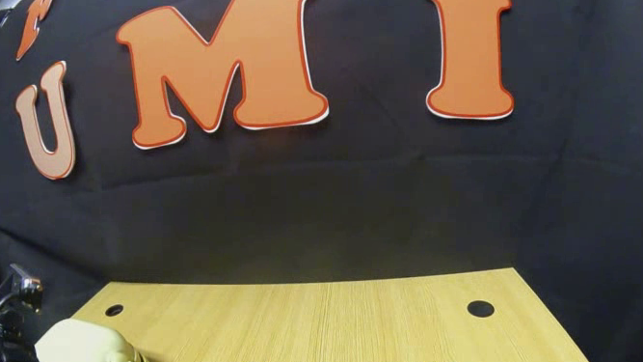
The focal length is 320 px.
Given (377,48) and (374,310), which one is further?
(374,310)

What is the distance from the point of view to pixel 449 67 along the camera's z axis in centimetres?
45.2

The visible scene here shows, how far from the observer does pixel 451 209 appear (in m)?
0.555

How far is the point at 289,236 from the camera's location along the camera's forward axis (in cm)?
59.6

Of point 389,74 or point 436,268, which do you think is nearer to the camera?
point 389,74

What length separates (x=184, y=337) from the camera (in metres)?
0.503

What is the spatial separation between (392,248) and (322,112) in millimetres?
330

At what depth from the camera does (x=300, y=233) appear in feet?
1.942

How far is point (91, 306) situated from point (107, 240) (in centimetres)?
24.7

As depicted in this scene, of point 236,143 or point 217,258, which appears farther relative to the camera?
point 217,258

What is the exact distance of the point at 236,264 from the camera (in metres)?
0.634

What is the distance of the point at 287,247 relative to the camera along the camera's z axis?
1.993 ft

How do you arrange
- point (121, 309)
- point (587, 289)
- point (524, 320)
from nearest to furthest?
1. point (524, 320)
2. point (587, 289)
3. point (121, 309)

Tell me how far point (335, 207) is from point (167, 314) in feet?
1.560

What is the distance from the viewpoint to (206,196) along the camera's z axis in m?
0.566

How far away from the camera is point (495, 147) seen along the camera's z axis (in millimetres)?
500

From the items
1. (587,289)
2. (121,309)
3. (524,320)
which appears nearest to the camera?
(524,320)

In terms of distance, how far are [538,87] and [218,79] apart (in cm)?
56.1

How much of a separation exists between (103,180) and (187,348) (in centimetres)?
43.8

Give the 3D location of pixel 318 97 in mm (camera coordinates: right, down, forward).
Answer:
(-5, -154, 482)

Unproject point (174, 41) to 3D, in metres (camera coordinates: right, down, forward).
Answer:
(-0.252, -0.288, 0.445)

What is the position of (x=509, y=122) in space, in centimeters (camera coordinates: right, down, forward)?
(33.3, -13.8, 47.9)

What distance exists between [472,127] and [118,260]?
85.6cm
